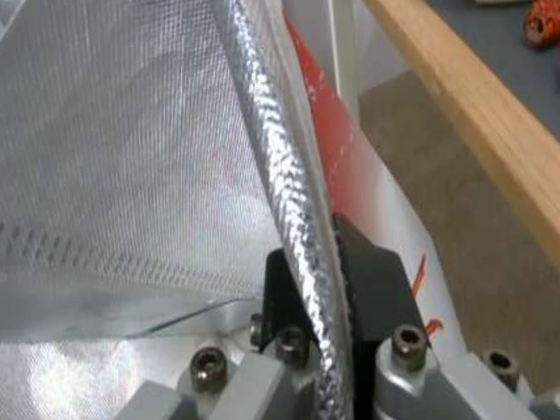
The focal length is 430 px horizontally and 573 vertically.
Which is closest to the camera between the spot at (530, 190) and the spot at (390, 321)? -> The spot at (390, 321)
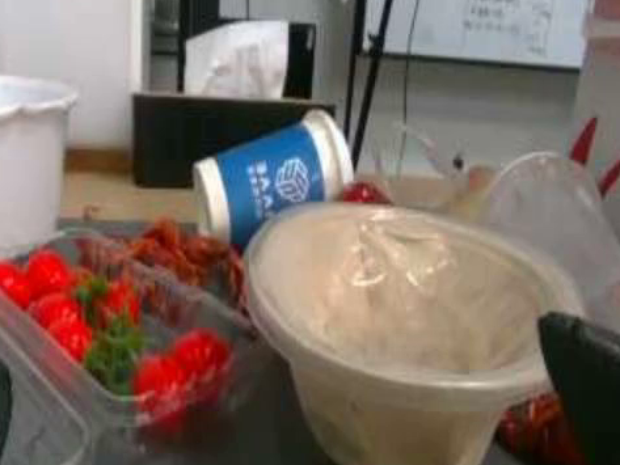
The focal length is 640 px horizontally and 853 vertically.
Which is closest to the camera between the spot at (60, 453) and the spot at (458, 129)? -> The spot at (60, 453)
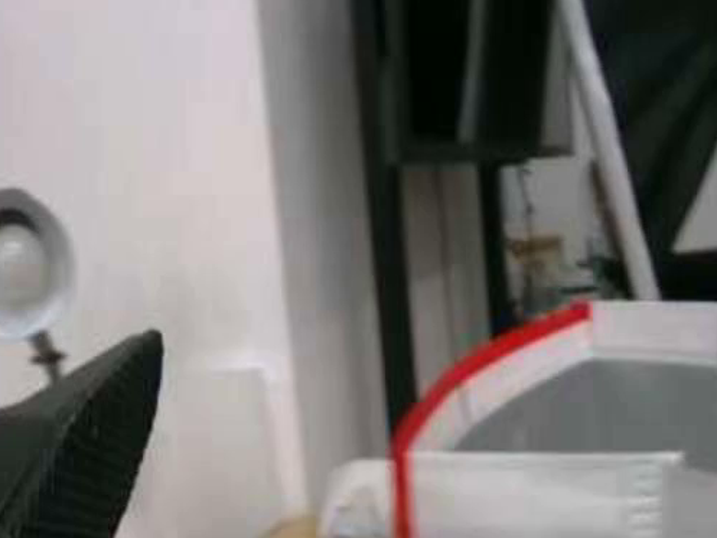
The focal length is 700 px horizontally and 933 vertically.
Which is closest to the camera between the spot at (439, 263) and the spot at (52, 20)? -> The spot at (52, 20)
